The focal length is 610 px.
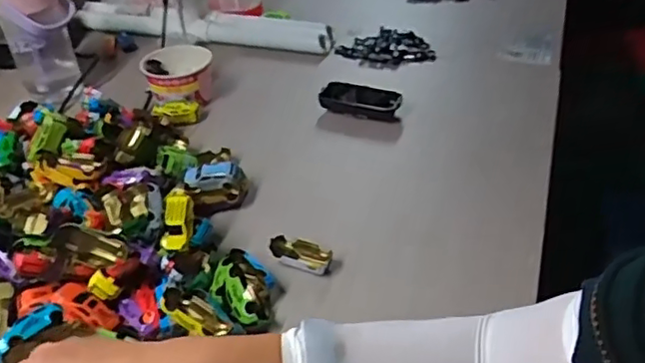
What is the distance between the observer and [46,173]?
652 mm

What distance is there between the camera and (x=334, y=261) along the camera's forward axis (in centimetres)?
59.4

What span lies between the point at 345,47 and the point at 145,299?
50.5cm

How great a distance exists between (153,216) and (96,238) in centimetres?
5.7

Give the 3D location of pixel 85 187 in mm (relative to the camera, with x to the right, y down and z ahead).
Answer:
(-250, 7, 644)

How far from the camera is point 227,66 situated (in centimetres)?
89.1

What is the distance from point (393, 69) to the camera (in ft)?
2.824

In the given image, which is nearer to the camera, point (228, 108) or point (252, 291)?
point (252, 291)

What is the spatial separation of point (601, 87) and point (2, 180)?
3.511 feet

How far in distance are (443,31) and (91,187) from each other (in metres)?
0.630

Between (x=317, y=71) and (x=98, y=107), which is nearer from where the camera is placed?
(x=98, y=107)

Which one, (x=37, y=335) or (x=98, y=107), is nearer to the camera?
(x=37, y=335)

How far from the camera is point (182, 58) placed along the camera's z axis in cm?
84.8

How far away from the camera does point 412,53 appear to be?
0.856 meters

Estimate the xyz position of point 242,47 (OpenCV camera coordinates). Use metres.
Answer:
(-0.124, -0.206, 0.939)

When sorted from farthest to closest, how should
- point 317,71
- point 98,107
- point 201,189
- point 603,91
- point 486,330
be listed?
point 603,91
point 317,71
point 98,107
point 201,189
point 486,330

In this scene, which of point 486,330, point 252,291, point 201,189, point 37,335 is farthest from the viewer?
point 201,189

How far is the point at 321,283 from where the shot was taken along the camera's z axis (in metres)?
0.584

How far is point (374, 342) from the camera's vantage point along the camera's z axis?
0.412 m

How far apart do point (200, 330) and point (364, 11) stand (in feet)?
2.294

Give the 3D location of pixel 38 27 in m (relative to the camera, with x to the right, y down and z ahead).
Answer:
(-0.372, -0.202, 0.799)

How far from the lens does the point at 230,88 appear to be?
880 millimetres

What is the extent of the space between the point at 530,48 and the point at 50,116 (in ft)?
2.020
